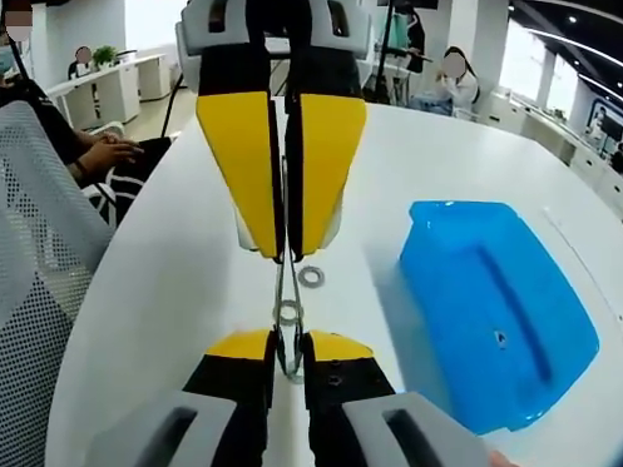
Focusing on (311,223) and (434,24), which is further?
(434,24)

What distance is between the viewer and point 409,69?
5.998 ft

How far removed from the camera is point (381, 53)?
1.421 metres

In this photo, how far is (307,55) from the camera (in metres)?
0.073

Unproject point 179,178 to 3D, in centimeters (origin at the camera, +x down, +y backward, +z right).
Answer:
(-6.1, -27.1, -15.0)

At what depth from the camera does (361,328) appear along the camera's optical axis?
163 mm

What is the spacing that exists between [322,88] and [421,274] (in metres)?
0.147

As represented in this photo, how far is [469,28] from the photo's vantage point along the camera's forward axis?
246.2 centimetres

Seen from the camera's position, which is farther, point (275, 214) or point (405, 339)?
point (405, 339)

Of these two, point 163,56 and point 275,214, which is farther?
point 163,56

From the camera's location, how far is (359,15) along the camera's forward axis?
0.257 feet

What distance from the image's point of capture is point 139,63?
2367 millimetres

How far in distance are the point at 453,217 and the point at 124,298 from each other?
25.8cm

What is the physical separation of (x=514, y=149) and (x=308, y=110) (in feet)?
2.484

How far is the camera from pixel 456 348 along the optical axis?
0.130m

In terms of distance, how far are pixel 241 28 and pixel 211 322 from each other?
0.519 feet

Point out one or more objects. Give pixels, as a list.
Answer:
- tweezers (287, 337)

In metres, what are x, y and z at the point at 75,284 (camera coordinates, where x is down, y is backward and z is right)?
(0.049, -0.155, -0.196)
